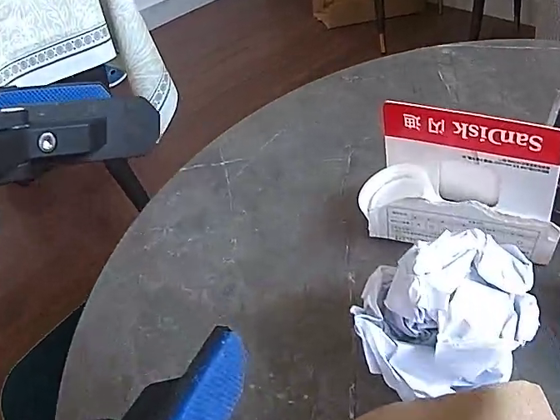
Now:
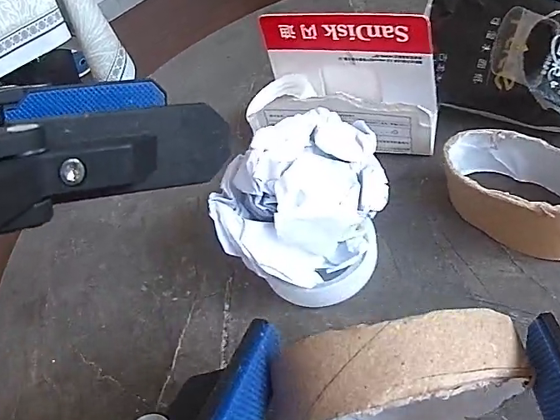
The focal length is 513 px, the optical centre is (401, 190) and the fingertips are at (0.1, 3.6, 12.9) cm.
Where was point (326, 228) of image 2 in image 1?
[483, 357]
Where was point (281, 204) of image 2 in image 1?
[442, 333]
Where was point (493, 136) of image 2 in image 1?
out of view
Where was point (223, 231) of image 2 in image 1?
[370, 350]
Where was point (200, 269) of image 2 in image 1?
[318, 371]
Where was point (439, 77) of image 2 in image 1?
[558, 185]
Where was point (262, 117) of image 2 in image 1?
[385, 215]
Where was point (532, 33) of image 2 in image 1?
out of view
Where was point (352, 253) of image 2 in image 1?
[493, 376]
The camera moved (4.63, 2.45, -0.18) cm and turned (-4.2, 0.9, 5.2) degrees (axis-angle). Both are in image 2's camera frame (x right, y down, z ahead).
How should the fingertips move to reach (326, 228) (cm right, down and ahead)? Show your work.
In image 1: (483, 357)
Lens distortion: small
With the camera's turn undone = (483, 357) rotated by (4.2, -0.9, -5.2) degrees = (486, 308)
Parallax in x = 486 − 326 = 160 px
Pixels from centre = 486 − 401 = 85 px
Depth = (focal length × move right − pixels from centre × move ahead) / parallax = (513 × 4.63 − 85 × (-0.18)) / 160 = (2375.19 − (-15.3)) / 160 = 2390.49 / 160 = 14.9 cm
Right of the camera = (x − centre x) × depth / focal length = (326 − 401) × 14.9 / 513 = -2.2 cm
Down from the camera = (y − centre y) × depth / focal length = (228 − 190) × 14.9 / 513 = 1.1 cm
From the fingertips = (right, down, depth) − fingertips = (-2.2, 1.1, 14.9) − (0.1, 3.6, 12.9) = (-2.3, -2.5, 2.0) cm
Between the fingers? no
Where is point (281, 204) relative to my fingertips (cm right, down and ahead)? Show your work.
In image 1: (442, 333)
Lens distortion: small
With the camera's turn undone = (442, 333) rotated by (4.2, -0.9, -5.2) degrees = (444, 289)
Parallax in x = 444 − 281 = 163 px
Pixels from centre = 444 − 401 = 43 px
Depth = (focal length × move right − pixels from centre × move ahead) / parallax = (513 × 4.63 − 43 × (-0.18)) / 163 = (2375.19 − (-7.74)) / 163 = 2382.93 / 163 = 14.6 cm
Right of the camera = (x − centre x) × depth / focal length = (281 − 401) × 14.6 / 513 = -3.4 cm
Down from the camera = (y − centre y) × depth / focal length = (204 − 190) × 14.6 / 513 = 0.4 cm
From the fingertips = (right, down, depth) − fingertips = (-3.4, 0.4, 14.6) − (0.1, 3.6, 12.9) = (-3.5, -3.2, 1.7) cm
Between the fingers? no
